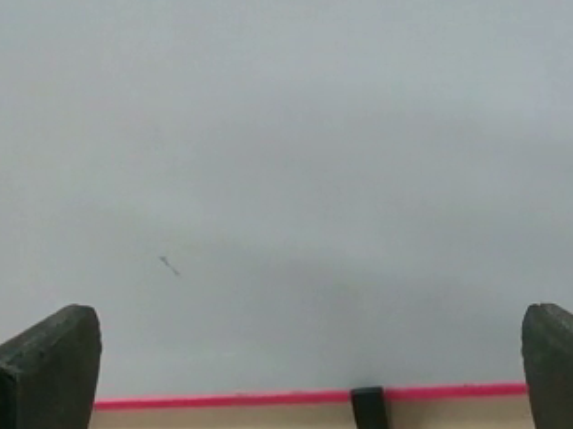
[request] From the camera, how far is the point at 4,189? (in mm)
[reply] 301 mm.
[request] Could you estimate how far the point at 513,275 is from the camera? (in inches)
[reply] 11.1 in.
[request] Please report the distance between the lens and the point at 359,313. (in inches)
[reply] 11.9 in.
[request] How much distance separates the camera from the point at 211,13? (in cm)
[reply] 25.8 cm.
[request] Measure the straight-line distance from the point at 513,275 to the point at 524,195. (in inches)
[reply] 1.3 in.
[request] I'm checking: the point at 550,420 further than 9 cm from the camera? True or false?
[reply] True.
